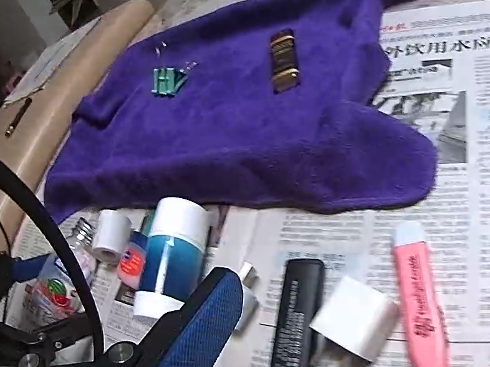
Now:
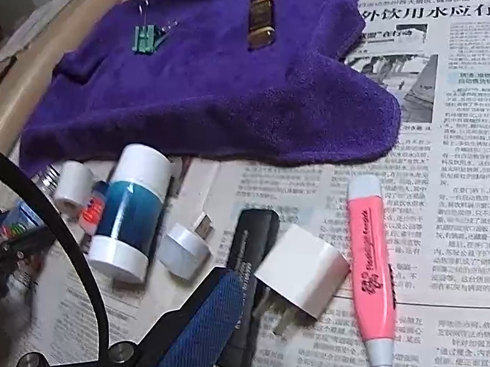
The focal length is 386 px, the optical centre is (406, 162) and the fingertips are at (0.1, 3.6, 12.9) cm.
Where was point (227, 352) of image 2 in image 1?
out of view
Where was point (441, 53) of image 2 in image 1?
[468, 90]
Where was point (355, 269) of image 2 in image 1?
[407, 314]
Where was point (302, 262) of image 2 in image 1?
[356, 311]
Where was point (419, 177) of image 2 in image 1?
[459, 218]
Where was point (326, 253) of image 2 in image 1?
[379, 302]
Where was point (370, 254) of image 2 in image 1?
[421, 299]
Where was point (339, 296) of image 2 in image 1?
[392, 339]
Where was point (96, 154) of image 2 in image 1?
[128, 202]
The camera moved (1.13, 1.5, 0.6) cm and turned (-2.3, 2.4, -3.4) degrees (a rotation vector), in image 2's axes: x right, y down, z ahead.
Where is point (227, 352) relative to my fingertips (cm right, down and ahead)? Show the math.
In image 1: out of view, so can't triangulate
Estimated depth ≈ 13.9 cm
Right of the camera ≈ -7.7 cm
Down from the camera ≈ 8.2 cm
Offset = (right, down, depth) − fingertips = (-7.7, 8.2, 13.9) − (0.1, 3.6, 12.9) = (-7.8, 4.6, 1.0) cm
Would the fingertips close on that exact spot? no
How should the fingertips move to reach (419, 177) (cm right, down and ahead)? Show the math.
In image 1: (459, 218)
Lens distortion: small
Without the rotation = (459, 218) rotated by (2.3, -2.4, 3.4) degrees = (439, 205)
Parallax in y = 205 − 177 = 28 px
Pixels from centre = 205 − 162 = 43 px
Depth = (focal length × move down − pixels from centre × move ahead) / parallax = (386 × 1.5 − 43 × 0.6) / 28 = (579 − 25.8) / 28 = 553.2 / 28 = 19.8 cm
Right of the camera = (x − centre x) × depth / focal length = (419 − 406) × 19.8 / 386 = 0.7 cm
Down from the camera = (y − centre y) × depth / focal length = (177 − 162) × 19.8 / 386 = 0.8 cm
Offset = (right, down, depth) − fingertips = (0.7, 0.8, 19.8) − (0.1, 3.6, 12.9) = (0.6, -2.8, 6.9) cm
Would the fingertips close on that exact spot? no
